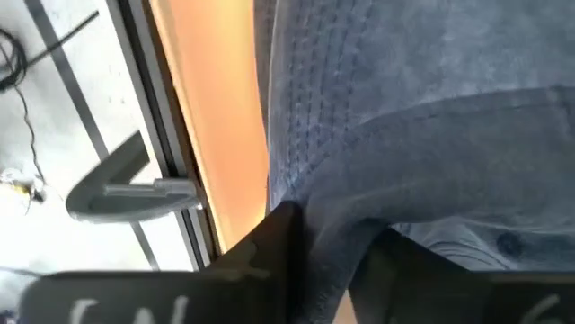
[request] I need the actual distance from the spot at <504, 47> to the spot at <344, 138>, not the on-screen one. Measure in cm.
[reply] 5cm
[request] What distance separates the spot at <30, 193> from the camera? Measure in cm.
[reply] 174cm
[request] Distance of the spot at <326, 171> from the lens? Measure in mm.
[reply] 90mm
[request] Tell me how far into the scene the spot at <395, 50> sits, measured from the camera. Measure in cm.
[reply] 8cm
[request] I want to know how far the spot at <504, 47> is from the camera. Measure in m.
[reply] 0.07m
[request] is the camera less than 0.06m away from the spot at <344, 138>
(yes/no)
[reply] No
